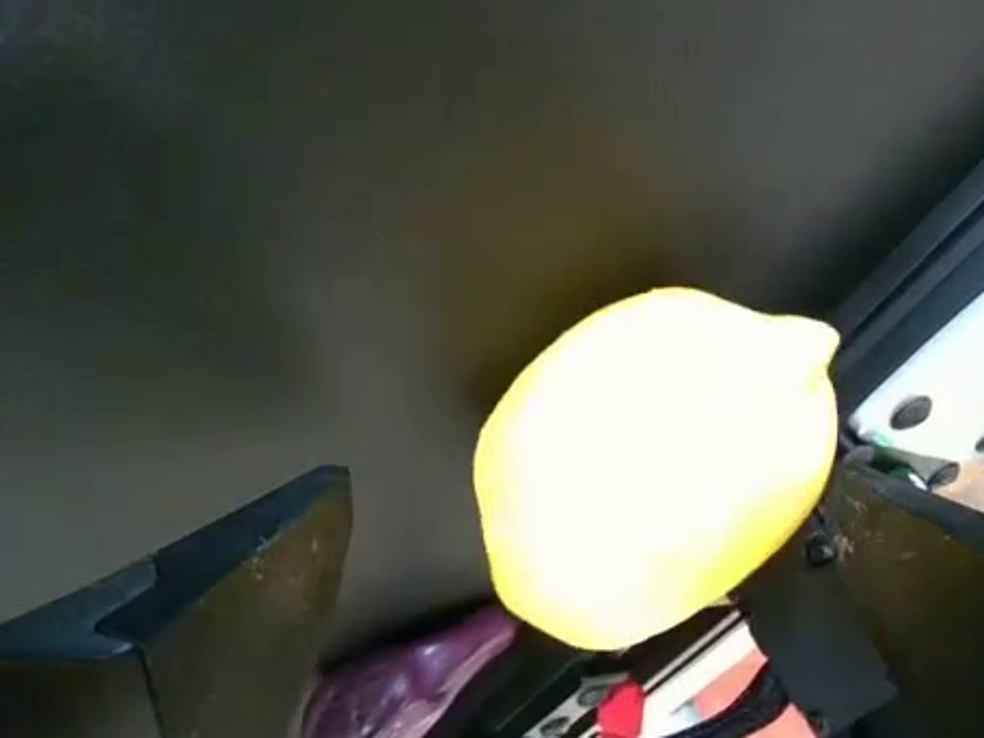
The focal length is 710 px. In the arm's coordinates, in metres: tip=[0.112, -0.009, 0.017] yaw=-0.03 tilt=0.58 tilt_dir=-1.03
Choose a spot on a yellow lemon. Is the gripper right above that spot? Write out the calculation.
Yellow lemon: at (657, 443)
Going straight down, the gripper lands at: (611, 509)
Error right in the picture ≈ 0.007 m
Error up in the picture ≈ 0.014 m
Picture right, in the arm's axes = (cos(yaw), sin(yaw)) = (cos(-0.03), sin(-0.03)) = (1.000, -0.030)
Picture up, in the arm's axes = (-sin(yaw), cos(yaw)) = (0.030, 1.000)
Move = error right × picture right + error up × picture up = 0.007 × (1.000, -0.030) + 0.014 × (0.030, 1.000) = (0.007, 0.014) m
New position = tip + move = (0.112, -0.009) + (0.007, 0.014) = (0.119, 0.005) m
Length of the move = √(0.007² + 0.014²) = 0.016 m
Lined up (within 0.02 m)? 0.016 < 0.02, so yes
